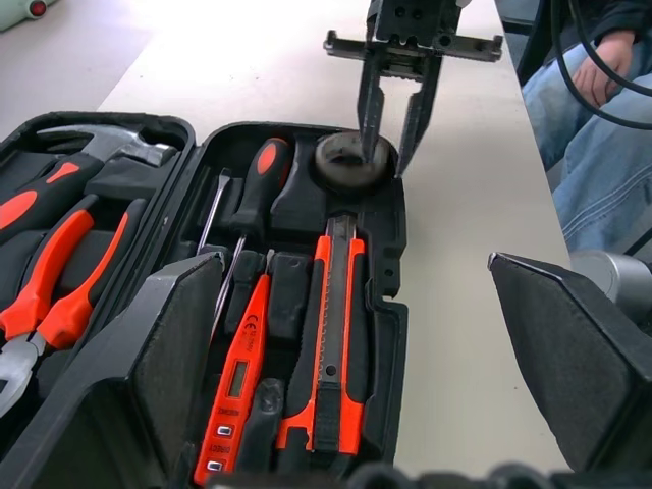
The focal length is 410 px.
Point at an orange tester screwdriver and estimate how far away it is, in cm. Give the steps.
Position in the image: (240, 374)
Edges: (222, 375), (257, 384)
Span in the image = sqrt((257 - 222)^2 + (384 - 375)^2) = 36 px
True span: about 1.8 cm
Depth = focal length * true span / span in the image = 410 * 1.8 / 36 = 20.5 cm
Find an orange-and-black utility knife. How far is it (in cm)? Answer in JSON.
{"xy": [327, 389], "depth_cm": 19.0}
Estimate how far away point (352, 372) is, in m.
0.195
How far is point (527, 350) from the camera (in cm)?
8.5
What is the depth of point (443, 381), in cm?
21.2
